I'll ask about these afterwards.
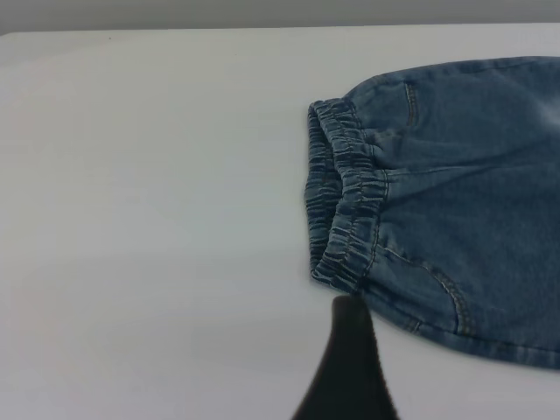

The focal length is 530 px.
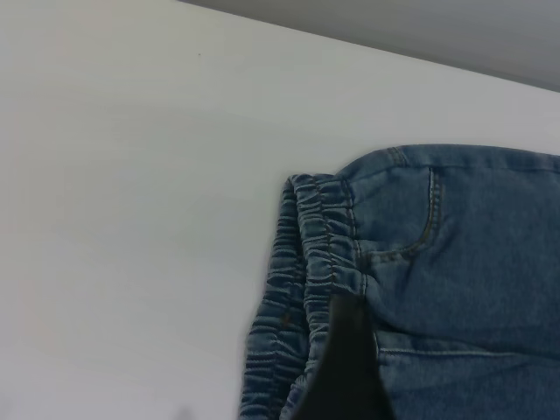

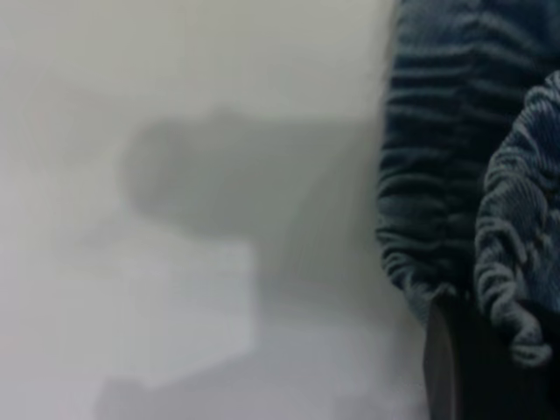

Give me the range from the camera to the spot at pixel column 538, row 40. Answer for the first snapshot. Depth: 69.7 centimetres.
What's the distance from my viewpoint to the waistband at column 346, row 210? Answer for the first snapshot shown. It's about 50.2 centimetres away.
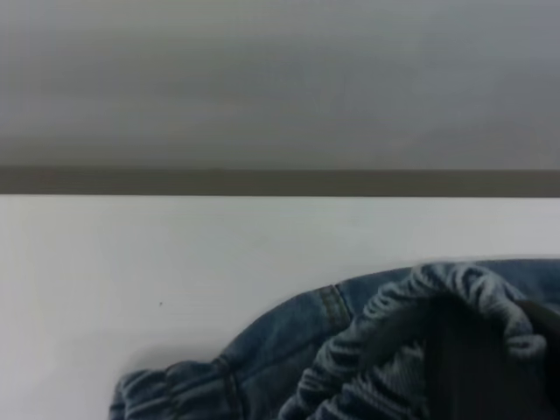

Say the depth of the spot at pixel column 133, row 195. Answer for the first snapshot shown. Somewhere near 54.0 centimetres.
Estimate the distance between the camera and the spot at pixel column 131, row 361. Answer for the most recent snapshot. Maybe 22.1 centimetres.
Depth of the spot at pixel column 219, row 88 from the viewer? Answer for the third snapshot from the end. Estimated at 43.8 centimetres.
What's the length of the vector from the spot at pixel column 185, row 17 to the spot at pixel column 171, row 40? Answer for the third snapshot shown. Looks like 0.7 centimetres.
